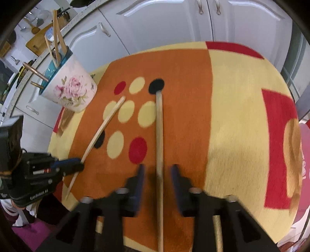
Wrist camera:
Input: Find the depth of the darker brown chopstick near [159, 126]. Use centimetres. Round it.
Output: 15 cm
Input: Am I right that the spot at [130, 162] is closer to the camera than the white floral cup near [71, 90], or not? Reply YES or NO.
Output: YES
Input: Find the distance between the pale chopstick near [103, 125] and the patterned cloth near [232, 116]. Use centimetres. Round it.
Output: 19 cm
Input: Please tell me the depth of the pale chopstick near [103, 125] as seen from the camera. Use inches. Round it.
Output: 7 in
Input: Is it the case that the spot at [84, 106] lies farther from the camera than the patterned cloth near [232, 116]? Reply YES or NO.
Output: YES
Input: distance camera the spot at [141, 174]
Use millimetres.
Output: 101 mm
